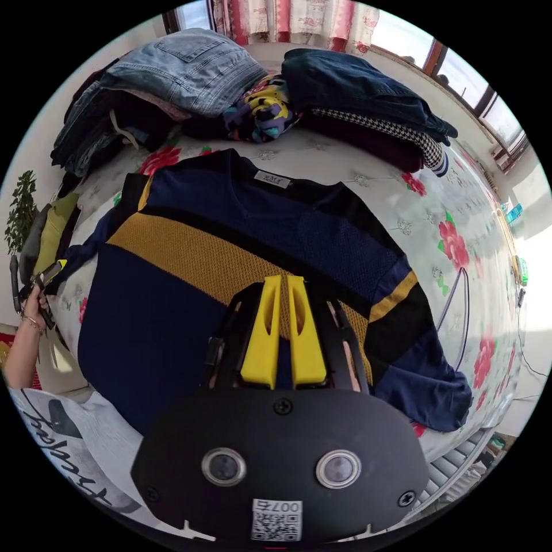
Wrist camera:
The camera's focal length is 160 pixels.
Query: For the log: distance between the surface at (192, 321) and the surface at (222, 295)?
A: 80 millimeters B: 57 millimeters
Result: B
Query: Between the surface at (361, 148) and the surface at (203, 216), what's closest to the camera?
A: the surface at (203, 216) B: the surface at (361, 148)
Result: A
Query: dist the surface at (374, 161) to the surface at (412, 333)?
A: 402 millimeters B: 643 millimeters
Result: A
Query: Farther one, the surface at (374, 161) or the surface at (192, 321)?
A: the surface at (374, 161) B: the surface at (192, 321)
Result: A
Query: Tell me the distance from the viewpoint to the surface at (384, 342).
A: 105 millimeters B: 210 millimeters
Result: B
